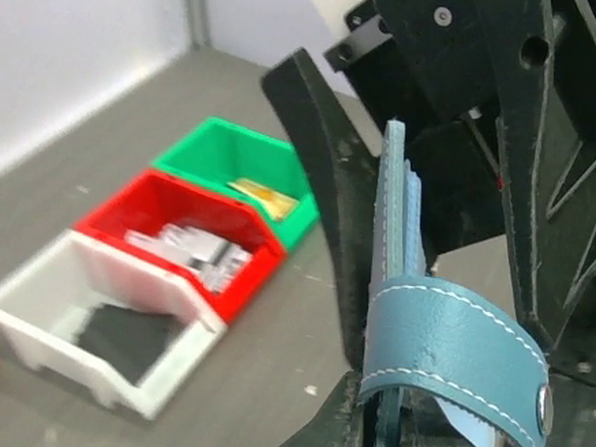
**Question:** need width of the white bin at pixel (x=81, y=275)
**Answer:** ~12.6cm

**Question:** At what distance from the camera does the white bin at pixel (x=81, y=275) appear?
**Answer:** ~61.8cm

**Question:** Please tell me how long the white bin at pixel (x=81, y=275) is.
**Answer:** ~19.1cm

